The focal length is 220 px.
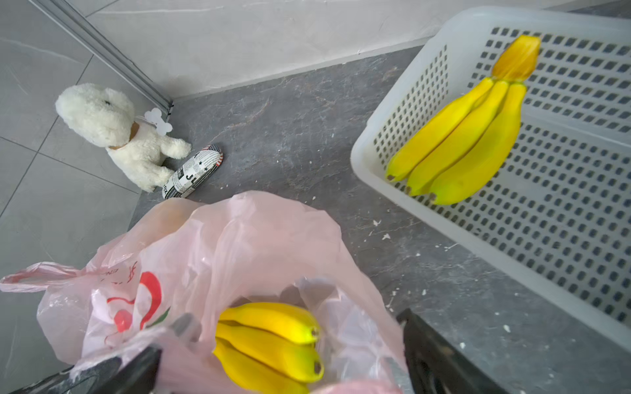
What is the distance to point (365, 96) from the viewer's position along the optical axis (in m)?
0.42

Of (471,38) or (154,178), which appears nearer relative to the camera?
(471,38)

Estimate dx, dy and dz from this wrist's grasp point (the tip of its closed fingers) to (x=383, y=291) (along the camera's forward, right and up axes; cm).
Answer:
(21.0, 11.0, -7.1)

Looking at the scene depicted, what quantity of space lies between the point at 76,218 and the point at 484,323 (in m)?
0.80

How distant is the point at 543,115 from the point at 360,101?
0.26 metres

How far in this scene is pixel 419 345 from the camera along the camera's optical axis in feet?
0.26

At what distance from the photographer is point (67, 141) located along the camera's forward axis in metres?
0.51

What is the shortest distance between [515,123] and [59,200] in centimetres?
82.8

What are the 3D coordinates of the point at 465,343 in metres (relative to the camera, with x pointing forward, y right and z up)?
(0.258, 0.189, -0.160)

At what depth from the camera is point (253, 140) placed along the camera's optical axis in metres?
0.49

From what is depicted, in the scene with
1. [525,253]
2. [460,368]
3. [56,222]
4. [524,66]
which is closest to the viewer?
[460,368]

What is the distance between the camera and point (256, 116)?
0.51m

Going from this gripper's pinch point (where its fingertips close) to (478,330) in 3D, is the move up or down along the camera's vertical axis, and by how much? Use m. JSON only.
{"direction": "down", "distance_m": 0.095}

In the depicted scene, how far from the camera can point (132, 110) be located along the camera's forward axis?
455mm

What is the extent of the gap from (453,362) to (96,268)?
414 mm

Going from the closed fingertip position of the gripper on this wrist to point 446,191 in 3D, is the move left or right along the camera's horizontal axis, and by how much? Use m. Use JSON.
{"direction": "right", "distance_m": 0.143}

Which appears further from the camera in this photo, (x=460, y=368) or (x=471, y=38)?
(x=471, y=38)

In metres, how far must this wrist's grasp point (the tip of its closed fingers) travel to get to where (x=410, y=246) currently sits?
0.26

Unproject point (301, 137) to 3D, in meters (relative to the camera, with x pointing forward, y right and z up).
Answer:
(0.445, -0.006, 0.113)

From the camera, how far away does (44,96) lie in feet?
1.55

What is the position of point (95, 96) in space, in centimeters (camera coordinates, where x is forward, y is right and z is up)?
(40.0, -37.8, 17.1)

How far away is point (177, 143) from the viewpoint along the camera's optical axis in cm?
53.2

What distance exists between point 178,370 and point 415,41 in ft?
1.82

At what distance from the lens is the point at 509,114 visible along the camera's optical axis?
24.8 cm

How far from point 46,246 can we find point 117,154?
9.73 inches

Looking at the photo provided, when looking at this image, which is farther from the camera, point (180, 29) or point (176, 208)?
point (180, 29)

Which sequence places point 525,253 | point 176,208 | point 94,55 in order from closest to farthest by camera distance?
point 525,253 < point 176,208 < point 94,55
